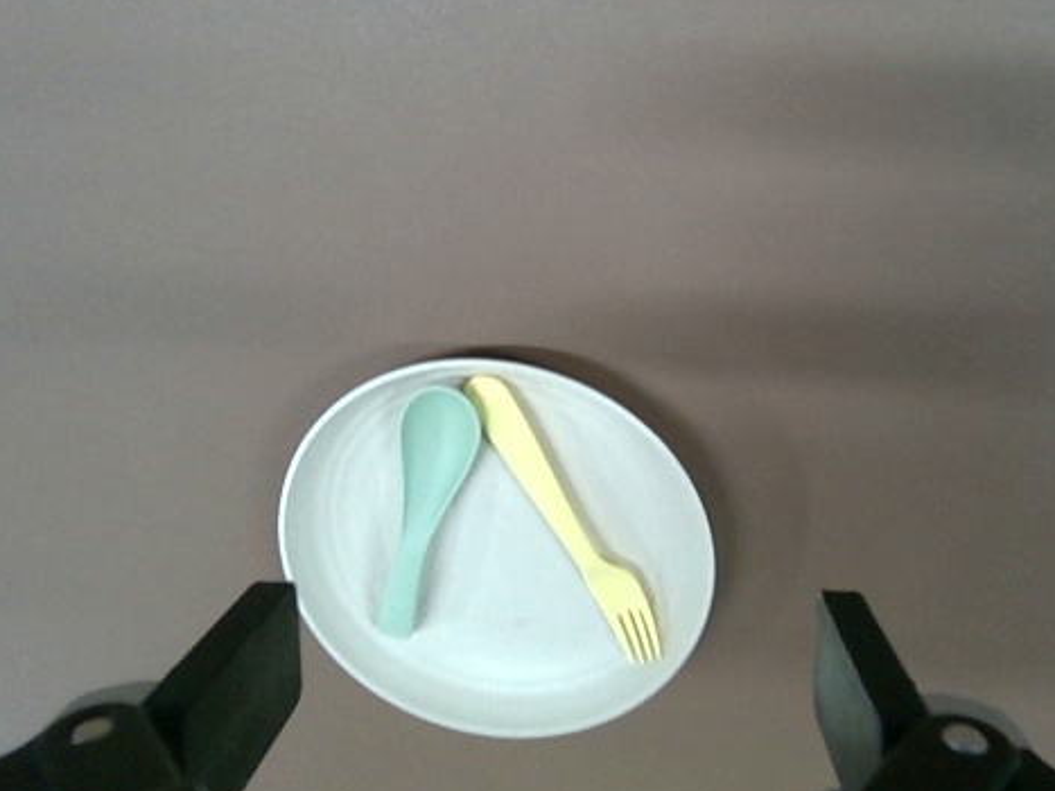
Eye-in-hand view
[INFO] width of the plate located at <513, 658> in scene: 0.198 m
